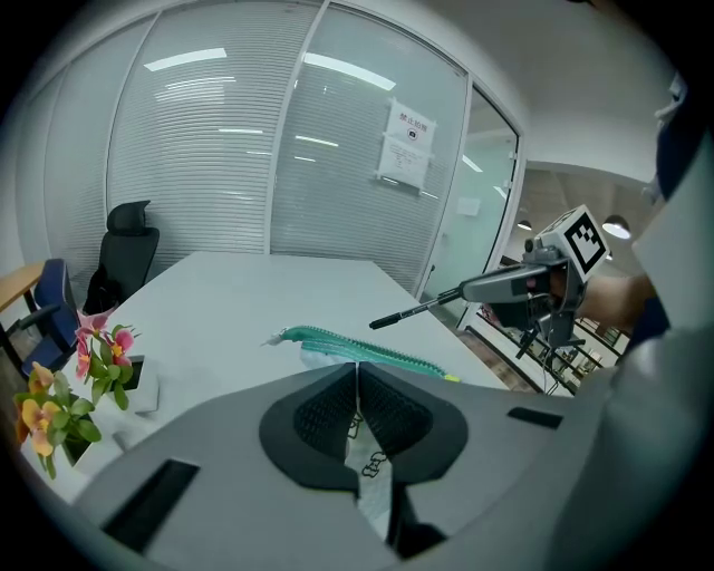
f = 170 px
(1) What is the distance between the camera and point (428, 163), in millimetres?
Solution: 884mm
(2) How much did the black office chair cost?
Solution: The photo can't tell us what the chair cost.
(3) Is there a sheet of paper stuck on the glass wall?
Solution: Yes, a sheet of paper is stuck on the glass.
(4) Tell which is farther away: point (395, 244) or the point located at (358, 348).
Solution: point (395, 244)
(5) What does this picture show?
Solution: A wide-angle view from a gripper shows an office table with potted flowers and a long green item on it, while a second gripper holding a dark pen-like object reaches in from the right.
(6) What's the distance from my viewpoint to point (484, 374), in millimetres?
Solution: 327mm
